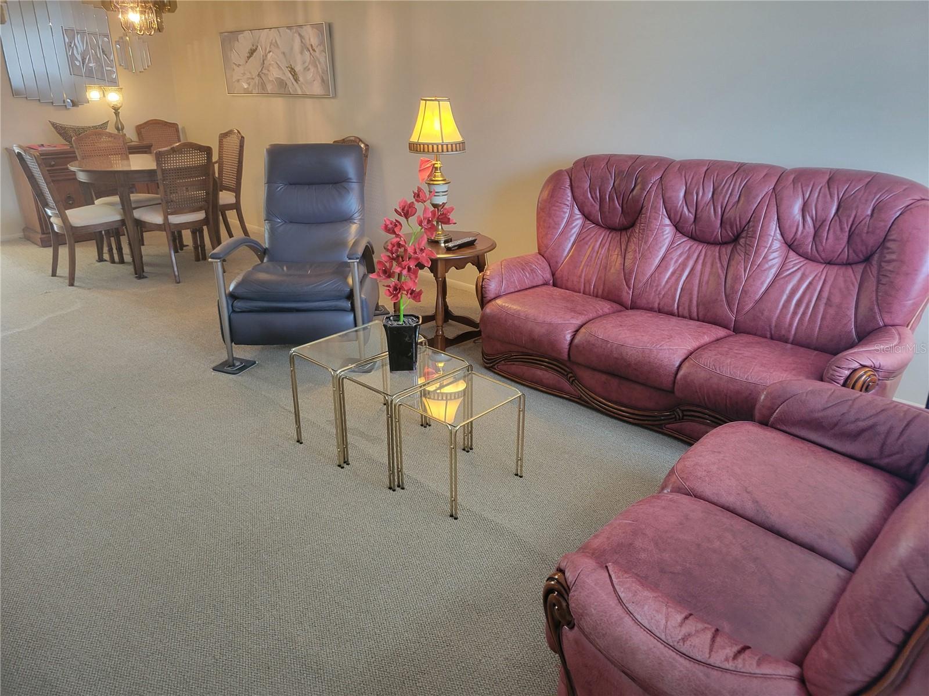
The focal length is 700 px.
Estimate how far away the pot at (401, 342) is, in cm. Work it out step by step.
Edges: (402, 314), (404, 371)
Physical size ≈ 21.4 cm
Size in the image = √((404 - 402)² + (371 - 314)²) = 57 px
Depth = focal length × physical size / size in the image = 700 × 21.4 / 57 = 262.8 cm
